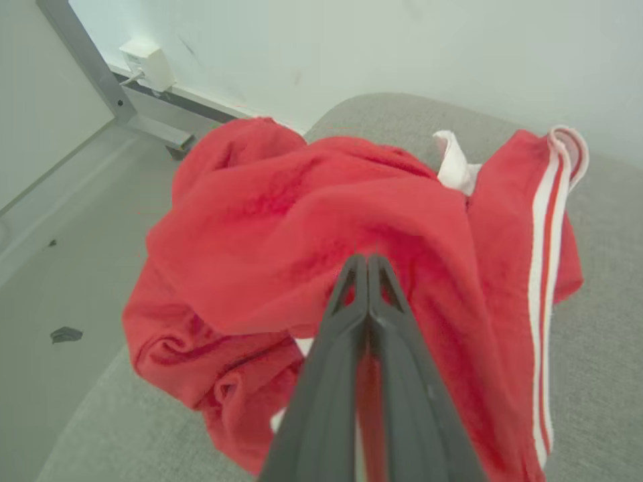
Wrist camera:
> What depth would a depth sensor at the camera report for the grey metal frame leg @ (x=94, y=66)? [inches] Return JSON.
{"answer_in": 26.6}
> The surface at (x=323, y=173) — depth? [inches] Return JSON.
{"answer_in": 6.5}
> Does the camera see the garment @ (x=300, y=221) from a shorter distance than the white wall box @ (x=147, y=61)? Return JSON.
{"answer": true}
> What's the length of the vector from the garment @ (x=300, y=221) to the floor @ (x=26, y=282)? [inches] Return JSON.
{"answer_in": 27.4}
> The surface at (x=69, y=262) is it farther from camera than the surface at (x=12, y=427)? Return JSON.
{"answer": true}
